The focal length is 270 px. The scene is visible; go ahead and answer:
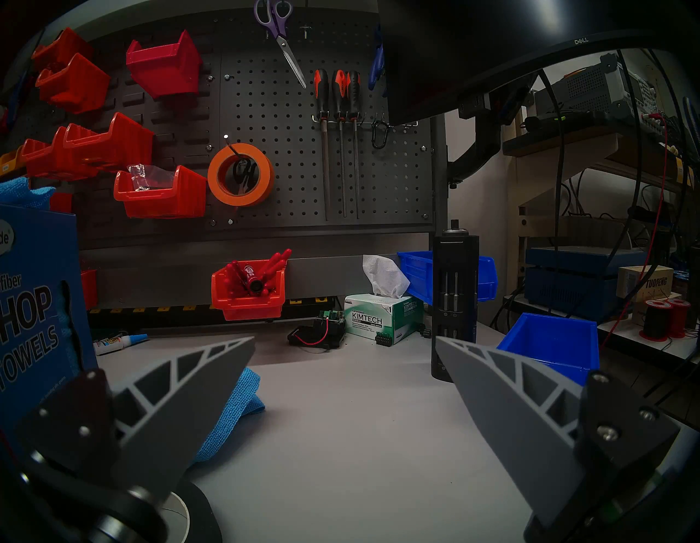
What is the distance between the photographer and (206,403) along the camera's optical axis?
0.246 ft

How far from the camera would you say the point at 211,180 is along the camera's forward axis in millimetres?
466

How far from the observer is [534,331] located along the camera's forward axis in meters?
0.36

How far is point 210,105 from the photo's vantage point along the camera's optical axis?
0.49 metres

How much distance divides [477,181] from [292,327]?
64.3 cm

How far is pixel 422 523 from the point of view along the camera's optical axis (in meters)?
0.16

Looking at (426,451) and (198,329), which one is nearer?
(426,451)

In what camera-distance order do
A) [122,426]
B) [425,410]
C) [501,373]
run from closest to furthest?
[122,426], [501,373], [425,410]

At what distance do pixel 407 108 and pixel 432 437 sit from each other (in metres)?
0.44

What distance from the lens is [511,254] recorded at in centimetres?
75.3

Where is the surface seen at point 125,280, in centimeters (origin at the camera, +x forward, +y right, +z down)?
(48.3, -44.4, 2.2)

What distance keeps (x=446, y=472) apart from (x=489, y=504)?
0.152 ft

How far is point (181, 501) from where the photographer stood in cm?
14.6

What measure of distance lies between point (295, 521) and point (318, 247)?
468 millimetres

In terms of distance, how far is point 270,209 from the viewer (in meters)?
0.54

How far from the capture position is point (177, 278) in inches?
19.84

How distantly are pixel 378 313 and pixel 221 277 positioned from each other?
0.28 meters

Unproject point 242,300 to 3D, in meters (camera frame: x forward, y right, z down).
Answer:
(0.377, -0.148, 0.044)

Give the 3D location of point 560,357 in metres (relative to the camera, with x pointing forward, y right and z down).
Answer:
(0.339, 0.310, 0.127)

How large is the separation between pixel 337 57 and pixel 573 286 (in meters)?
0.71

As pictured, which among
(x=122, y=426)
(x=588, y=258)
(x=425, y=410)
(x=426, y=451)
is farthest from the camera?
(x=588, y=258)

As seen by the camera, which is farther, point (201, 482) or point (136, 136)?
point (136, 136)

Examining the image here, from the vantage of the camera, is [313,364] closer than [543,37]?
No
